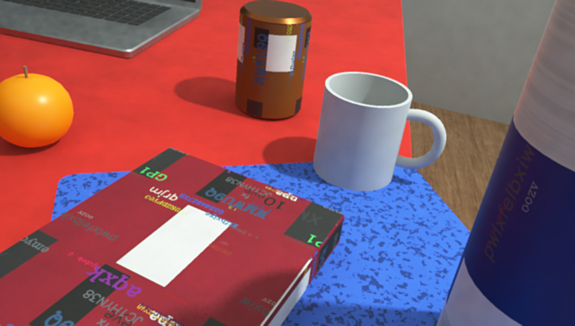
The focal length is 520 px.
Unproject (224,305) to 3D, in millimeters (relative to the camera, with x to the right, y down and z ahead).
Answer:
(-35, 80, 291)

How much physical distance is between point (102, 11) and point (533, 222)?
28.58 inches

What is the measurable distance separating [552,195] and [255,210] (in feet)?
0.685

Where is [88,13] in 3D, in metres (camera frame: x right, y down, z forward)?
(-0.293, -0.220, 0.760)

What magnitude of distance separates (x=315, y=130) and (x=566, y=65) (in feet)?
1.174

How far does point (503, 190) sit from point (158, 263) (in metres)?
0.200

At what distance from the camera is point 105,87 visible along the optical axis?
58.0 centimetres

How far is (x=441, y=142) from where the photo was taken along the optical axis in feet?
1.442

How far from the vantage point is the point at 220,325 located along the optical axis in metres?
0.278

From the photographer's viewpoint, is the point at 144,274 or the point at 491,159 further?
the point at 491,159

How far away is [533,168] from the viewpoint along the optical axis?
0.695 ft

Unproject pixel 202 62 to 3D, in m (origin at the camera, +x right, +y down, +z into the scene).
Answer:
(-0.112, -0.132, 0.676)

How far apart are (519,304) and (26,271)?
26.3 centimetres

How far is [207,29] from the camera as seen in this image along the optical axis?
2.606 ft

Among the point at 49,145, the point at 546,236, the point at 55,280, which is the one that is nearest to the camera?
the point at 546,236

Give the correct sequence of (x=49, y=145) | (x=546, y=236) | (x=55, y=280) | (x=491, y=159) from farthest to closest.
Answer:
(x=491, y=159)
(x=49, y=145)
(x=55, y=280)
(x=546, y=236)

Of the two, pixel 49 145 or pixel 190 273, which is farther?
pixel 49 145

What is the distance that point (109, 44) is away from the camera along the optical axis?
66.2 centimetres

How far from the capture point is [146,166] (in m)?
0.403

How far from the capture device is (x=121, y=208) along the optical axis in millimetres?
355

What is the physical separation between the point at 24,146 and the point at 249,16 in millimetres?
236

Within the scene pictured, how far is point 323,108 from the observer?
443mm

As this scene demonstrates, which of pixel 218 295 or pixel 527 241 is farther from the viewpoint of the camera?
pixel 218 295
